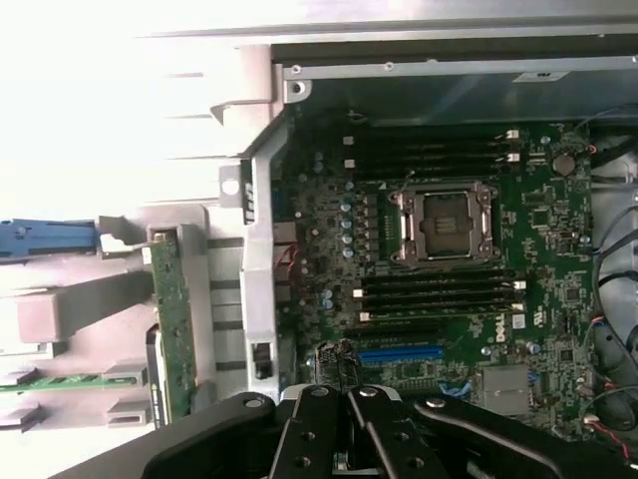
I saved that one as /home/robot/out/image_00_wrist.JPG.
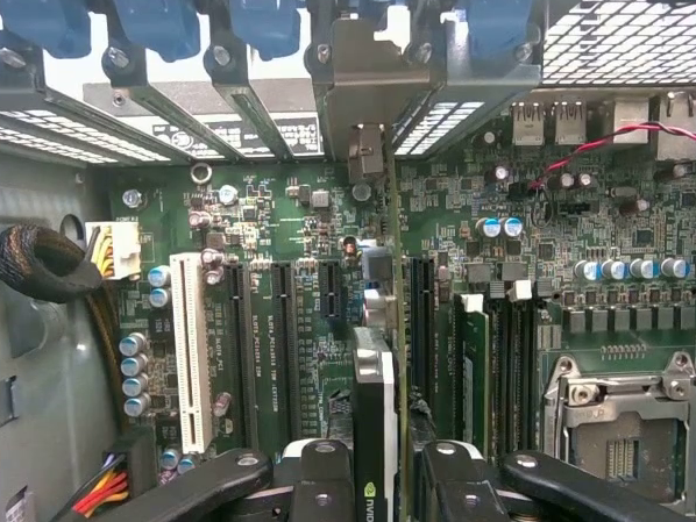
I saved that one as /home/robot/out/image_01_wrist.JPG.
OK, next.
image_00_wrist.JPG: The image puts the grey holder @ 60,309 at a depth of 0.233 metres.
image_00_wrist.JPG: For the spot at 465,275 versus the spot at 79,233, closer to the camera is the spot at 79,233.
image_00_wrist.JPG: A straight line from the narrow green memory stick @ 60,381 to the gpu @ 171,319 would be 0.141 metres long.
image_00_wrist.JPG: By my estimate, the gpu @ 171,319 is 0.311 metres from the camera.
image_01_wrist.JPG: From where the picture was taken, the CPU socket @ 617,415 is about 0.208 metres away.
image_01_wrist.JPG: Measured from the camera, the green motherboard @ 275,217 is 0.204 metres away.
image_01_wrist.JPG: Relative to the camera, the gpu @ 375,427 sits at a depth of 0.119 metres.
